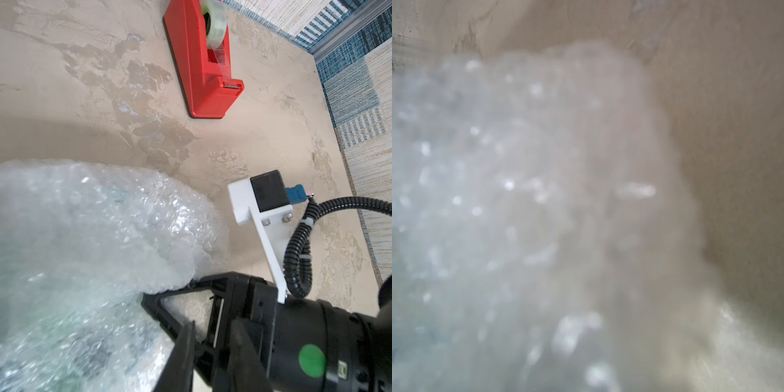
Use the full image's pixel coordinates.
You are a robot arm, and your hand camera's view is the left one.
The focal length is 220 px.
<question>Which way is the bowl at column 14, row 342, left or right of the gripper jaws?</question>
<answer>Hmm, left.</answer>
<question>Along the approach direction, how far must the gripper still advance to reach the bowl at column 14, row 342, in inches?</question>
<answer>Around 0.6 inches to go.</answer>
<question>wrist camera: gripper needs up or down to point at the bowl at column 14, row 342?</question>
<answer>Down.</answer>
